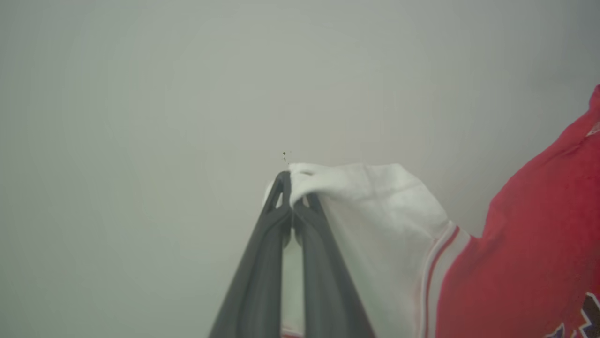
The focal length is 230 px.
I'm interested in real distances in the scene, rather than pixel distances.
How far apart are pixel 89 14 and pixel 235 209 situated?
14.52 inches

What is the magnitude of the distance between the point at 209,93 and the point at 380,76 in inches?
11.50

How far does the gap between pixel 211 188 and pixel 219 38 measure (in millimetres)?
235

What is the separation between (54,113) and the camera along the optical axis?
31.8 cm

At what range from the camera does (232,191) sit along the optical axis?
376 millimetres

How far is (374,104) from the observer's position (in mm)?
408

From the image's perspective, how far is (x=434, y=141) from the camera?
1.457 feet

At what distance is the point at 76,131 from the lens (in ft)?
1.07

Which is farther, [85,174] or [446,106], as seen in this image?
[446,106]

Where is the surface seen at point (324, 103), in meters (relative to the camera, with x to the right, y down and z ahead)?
(0.041, -0.099, 0.389)

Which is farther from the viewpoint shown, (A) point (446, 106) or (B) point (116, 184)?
(A) point (446, 106)

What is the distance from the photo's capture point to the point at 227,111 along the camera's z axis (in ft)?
1.18

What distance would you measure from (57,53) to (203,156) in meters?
0.26

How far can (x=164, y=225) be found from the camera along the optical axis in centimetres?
35.5

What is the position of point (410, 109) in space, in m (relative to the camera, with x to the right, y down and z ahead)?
(0.206, -0.098, 0.424)

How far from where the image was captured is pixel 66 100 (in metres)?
0.32

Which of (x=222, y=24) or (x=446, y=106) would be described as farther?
(x=446, y=106)

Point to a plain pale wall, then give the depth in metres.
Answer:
[140, 93], 0.338 metres
